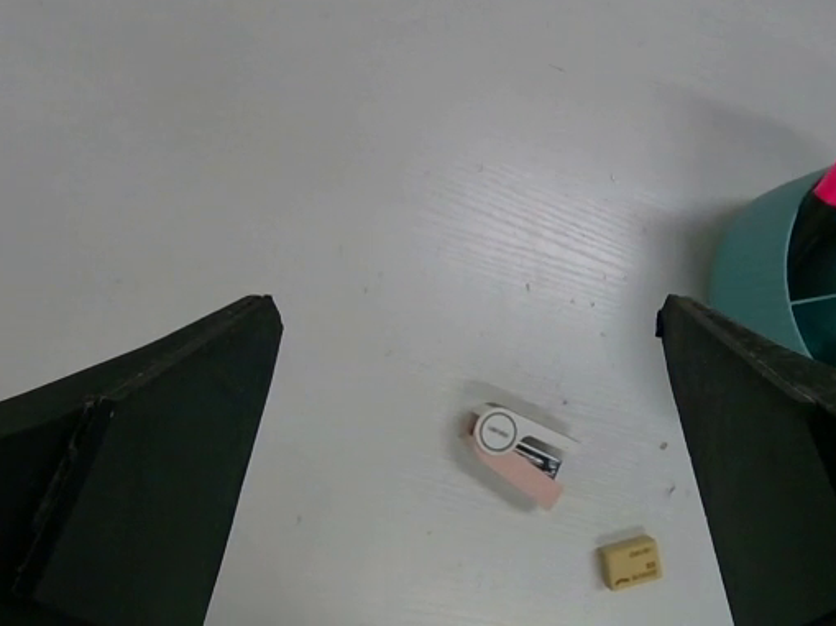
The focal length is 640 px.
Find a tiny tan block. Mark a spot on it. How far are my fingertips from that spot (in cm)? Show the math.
Where the fingertips would meet: pixel (469, 311), depth ≈ 14.9 cm
Tiny tan block: pixel (629, 559), depth ≈ 37.2 cm
Ahead = object depth − fingertip depth = 37.2 − 14.9 = 22.3 cm
Right of the fingertips ≈ 8.5 cm
Down from the fingertips ≈ 16.9 cm
Distance = √(ahead² + right² + down²) = √(22.3² + 8.5² + 16.9²) = 29.2 cm
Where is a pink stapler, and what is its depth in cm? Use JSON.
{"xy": [519, 455], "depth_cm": 35.2}
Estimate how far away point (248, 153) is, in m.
0.37
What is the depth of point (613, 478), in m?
0.39
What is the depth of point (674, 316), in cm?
14.2
